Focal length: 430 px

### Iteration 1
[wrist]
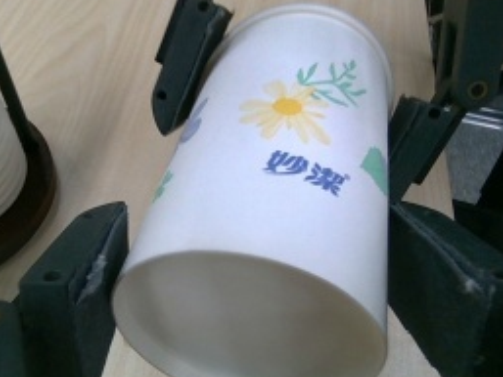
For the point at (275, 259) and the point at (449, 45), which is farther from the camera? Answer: The point at (449, 45)

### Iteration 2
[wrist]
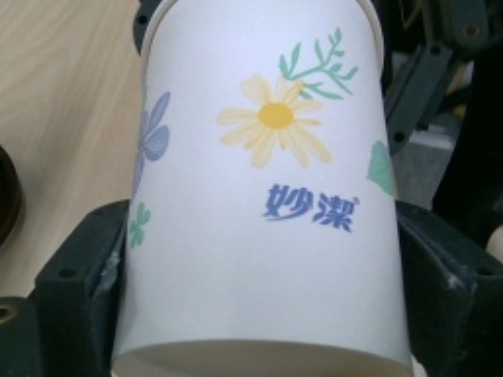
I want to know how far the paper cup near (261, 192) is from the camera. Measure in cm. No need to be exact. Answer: 6 cm
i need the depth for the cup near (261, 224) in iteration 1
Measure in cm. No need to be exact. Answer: 7 cm
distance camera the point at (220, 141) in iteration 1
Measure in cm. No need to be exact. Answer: 9 cm
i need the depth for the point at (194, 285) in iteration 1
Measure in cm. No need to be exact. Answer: 8 cm
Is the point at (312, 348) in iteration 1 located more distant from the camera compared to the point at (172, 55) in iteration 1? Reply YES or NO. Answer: NO
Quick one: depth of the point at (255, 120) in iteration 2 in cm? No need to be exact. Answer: 7 cm
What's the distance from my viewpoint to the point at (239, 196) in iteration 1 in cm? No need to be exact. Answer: 8 cm
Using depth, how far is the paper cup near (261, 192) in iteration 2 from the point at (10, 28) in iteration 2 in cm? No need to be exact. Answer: 33 cm
